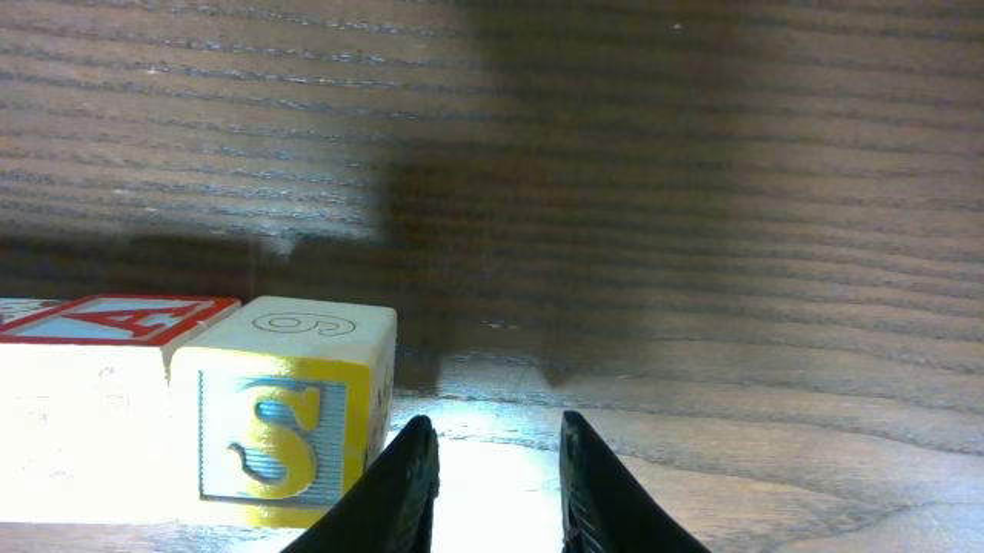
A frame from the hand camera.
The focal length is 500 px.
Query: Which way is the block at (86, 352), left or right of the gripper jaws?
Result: left
